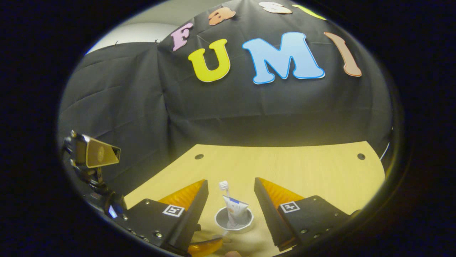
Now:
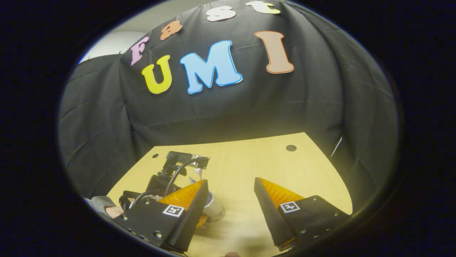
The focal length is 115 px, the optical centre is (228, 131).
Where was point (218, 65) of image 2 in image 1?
[295, 55]
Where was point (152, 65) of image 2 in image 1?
[203, 49]
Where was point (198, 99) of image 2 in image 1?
[267, 91]
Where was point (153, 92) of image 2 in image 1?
[202, 80]
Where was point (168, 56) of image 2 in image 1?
[224, 40]
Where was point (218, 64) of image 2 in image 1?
[294, 54]
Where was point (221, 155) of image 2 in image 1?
[296, 164]
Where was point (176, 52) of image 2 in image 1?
[235, 37]
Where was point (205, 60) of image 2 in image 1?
[277, 48]
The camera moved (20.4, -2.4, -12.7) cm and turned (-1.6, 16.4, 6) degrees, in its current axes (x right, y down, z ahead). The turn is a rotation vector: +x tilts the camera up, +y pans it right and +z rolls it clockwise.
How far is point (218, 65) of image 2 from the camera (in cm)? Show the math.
Match in image 1: (295, 55)
Lens distortion: too large to triangulate
Depth ≈ 50.7 cm
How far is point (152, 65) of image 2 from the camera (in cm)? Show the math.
Match in image 1: (203, 49)
Lens distortion: too large to triangulate
Depth ≈ 59.1 cm
